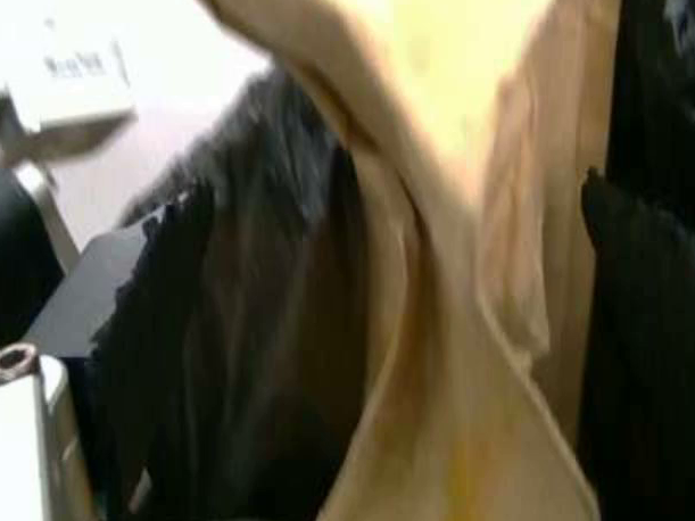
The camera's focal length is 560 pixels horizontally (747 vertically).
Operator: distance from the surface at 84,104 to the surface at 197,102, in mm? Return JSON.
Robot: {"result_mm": 592}
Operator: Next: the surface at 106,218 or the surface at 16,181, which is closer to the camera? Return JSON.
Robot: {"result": "surface at 16,181"}
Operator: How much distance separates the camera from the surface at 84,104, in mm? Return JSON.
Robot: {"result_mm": 187}
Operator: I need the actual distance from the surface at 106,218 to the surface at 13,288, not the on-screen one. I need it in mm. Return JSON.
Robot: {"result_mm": 648}
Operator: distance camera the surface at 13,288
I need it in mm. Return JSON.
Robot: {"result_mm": 142}
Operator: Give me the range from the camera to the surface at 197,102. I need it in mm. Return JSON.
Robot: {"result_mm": 754}
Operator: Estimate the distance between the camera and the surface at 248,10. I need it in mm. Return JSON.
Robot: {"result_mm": 145}
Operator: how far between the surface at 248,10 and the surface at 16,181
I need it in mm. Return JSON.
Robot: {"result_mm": 70}
